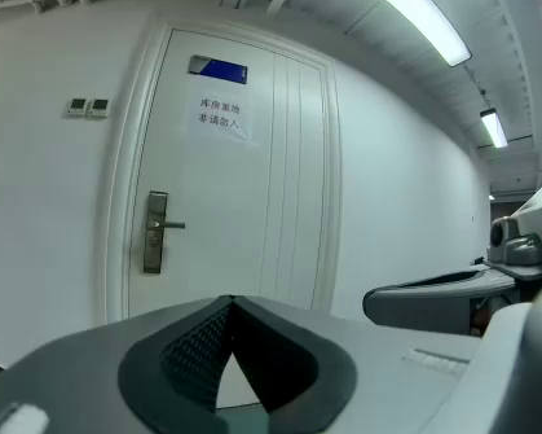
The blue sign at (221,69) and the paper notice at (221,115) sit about 26.5 cm from each other.
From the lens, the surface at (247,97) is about 83.9 cm away.
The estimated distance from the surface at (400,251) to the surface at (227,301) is 156.4 cm.
